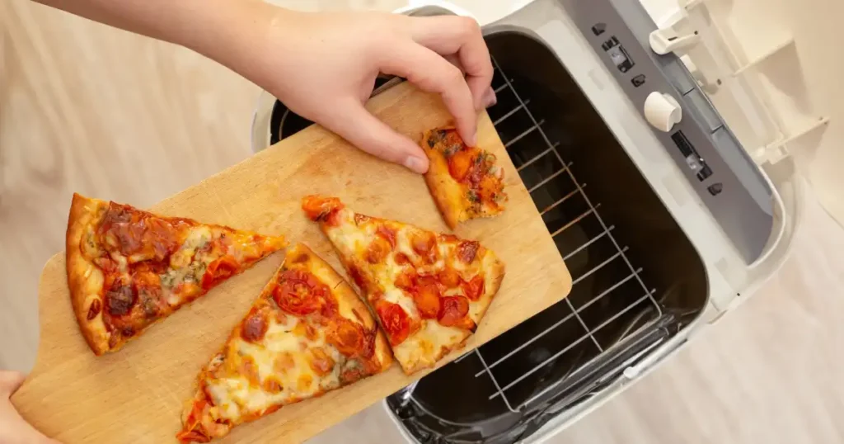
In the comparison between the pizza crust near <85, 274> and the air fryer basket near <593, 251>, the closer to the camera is the pizza crust.
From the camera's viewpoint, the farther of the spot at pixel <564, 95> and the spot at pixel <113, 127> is the spot at pixel <113, 127>.
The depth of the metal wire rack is 534 mm.
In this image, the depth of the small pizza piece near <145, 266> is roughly 467 mm.
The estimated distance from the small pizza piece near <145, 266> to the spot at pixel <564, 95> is 266 mm.
